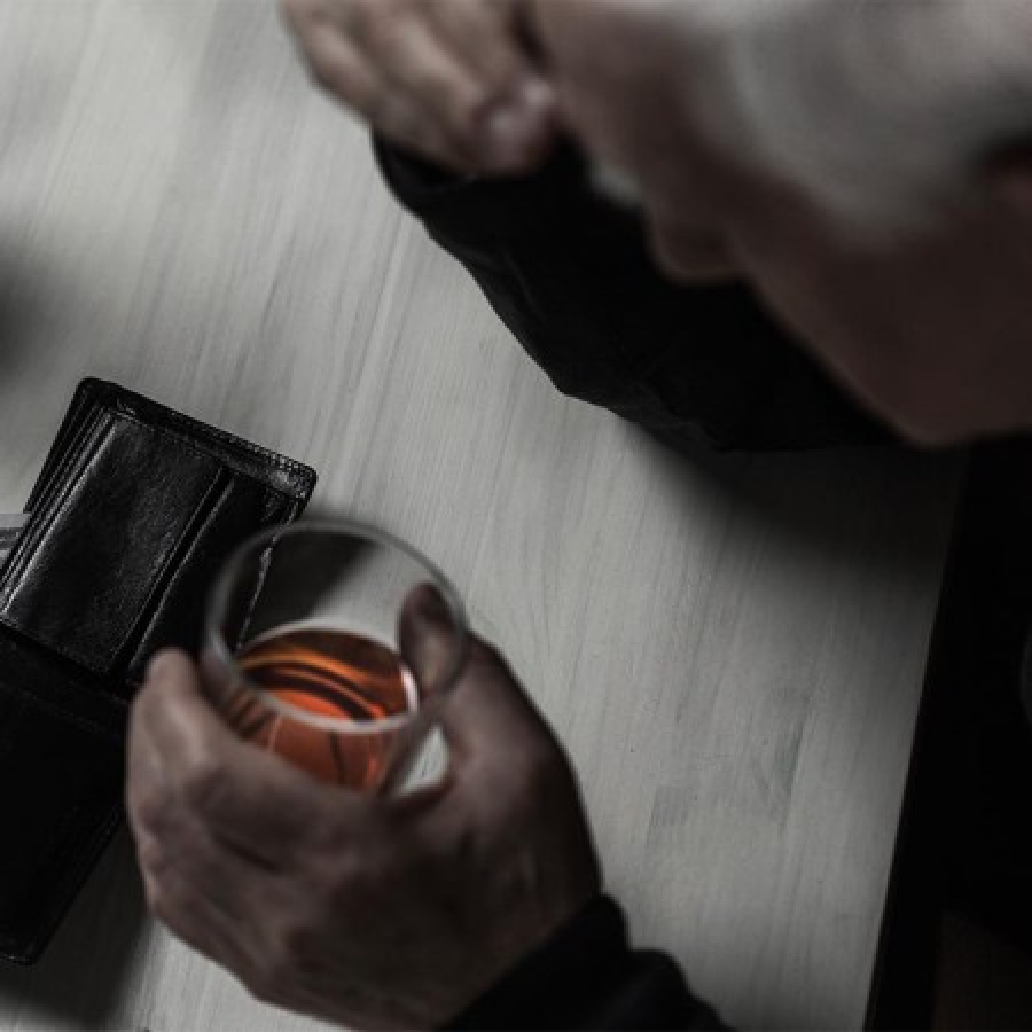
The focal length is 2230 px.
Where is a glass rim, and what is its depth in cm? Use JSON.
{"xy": [335, 530], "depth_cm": 73.2}
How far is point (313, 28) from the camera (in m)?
0.665
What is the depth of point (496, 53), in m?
0.632
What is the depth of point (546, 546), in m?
0.862
